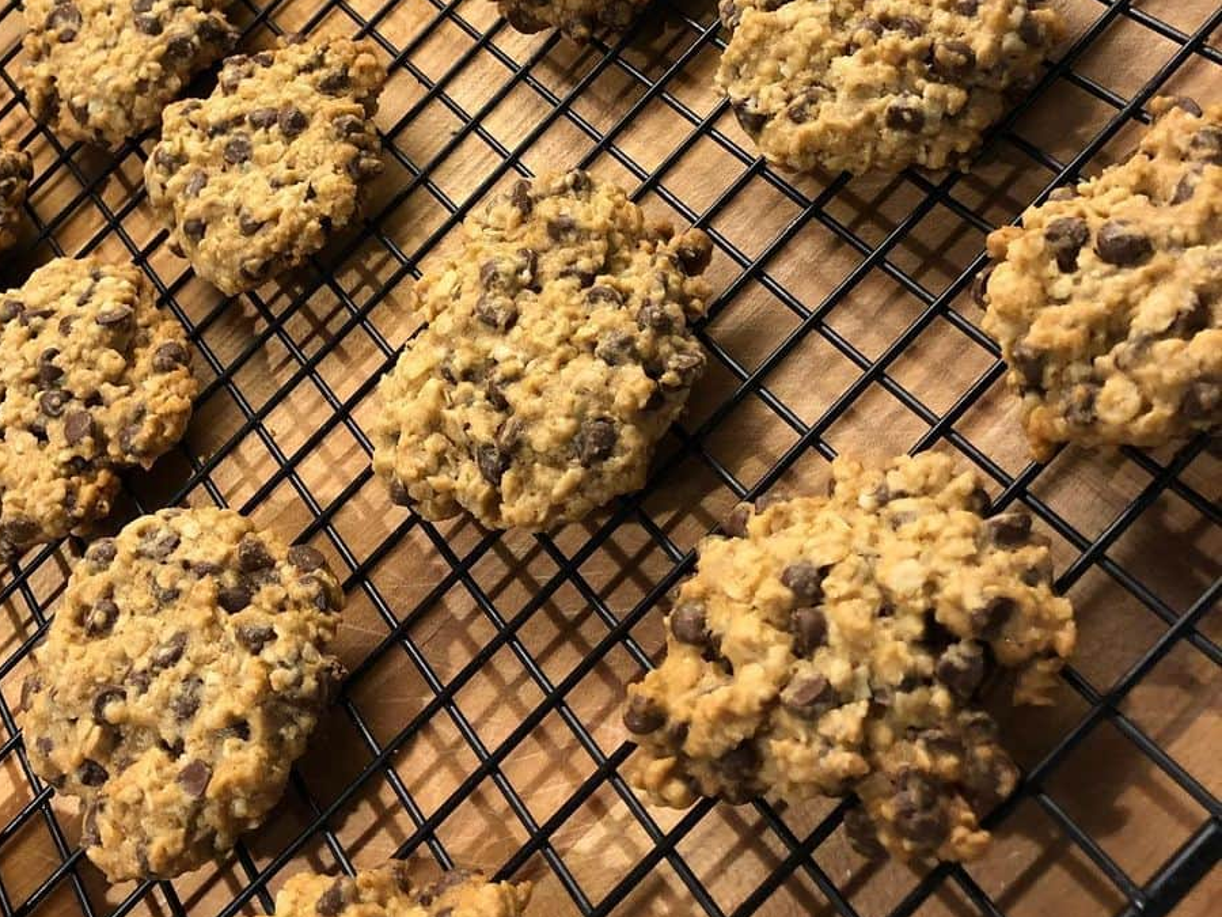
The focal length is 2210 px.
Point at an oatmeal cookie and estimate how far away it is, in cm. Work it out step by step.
Pixel: (854, 655)
Opposite edges: (630, 772), (1048, 556)
Size in pixels = √((1048 - 630)² + (772 - 556)²) = 471 px
Actual size ≈ 6.7 cm
Distance = focal length · actual size / size in pixels = 2210 · 6.7 / 471 = 31.4 cm
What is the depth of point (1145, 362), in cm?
31.2
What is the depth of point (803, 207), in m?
0.372
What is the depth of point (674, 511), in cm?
35.9
